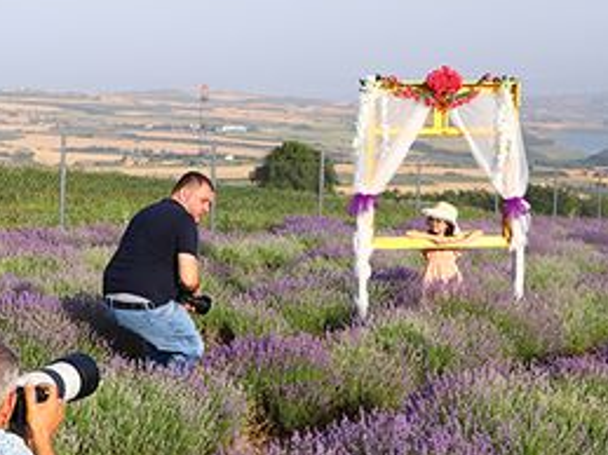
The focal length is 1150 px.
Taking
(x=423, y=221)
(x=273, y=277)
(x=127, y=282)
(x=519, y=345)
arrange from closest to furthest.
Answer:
(x=127, y=282) < (x=519, y=345) < (x=273, y=277) < (x=423, y=221)

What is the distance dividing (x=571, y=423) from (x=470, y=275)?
525 centimetres

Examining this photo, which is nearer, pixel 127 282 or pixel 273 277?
pixel 127 282

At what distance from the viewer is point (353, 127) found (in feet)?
27.9

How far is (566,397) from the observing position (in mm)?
5442

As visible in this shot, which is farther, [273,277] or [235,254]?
[235,254]

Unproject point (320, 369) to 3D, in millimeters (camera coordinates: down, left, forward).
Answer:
(757, -86, 6113)

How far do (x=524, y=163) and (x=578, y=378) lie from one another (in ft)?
9.54

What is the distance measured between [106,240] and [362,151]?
531 cm

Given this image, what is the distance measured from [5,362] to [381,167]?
6.11 metres

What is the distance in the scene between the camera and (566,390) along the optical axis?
18.7ft

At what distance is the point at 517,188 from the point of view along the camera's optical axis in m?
8.73

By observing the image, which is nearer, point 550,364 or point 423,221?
point 550,364

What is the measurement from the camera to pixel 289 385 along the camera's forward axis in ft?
19.5

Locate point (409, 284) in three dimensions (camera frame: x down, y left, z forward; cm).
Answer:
(46, -84, 926)

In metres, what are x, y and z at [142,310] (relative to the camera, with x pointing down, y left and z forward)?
(0.45, 0.88, 6.20)

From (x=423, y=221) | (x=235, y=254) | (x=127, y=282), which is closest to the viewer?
(x=127, y=282)

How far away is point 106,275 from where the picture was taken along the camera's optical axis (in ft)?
21.1

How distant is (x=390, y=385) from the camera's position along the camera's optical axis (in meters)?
6.16

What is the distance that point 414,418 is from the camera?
195 inches

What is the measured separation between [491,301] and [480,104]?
4.79ft

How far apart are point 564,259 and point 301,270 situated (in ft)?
11.8

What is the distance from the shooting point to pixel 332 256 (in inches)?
473
